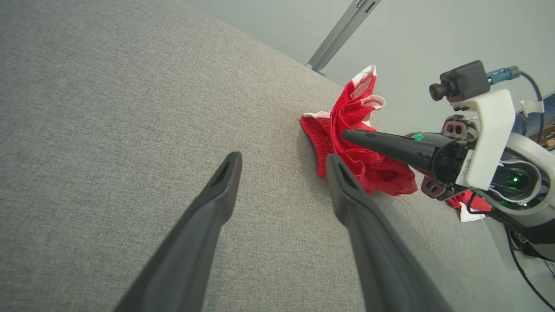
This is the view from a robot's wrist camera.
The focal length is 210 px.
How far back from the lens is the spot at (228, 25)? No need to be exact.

14 in

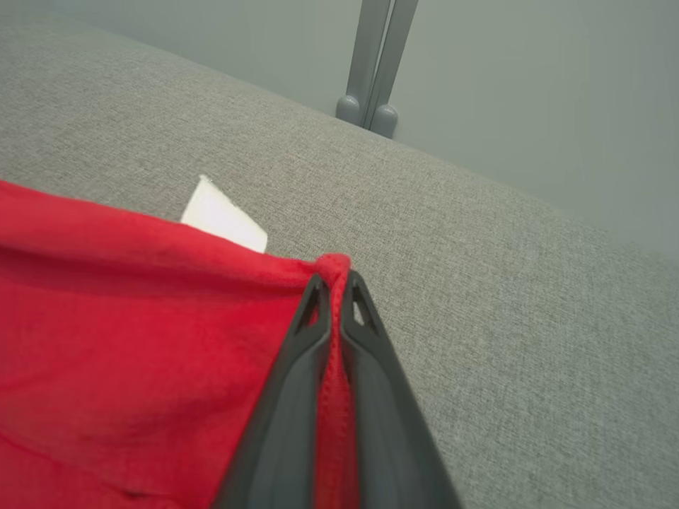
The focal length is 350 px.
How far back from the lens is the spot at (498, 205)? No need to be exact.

10 in

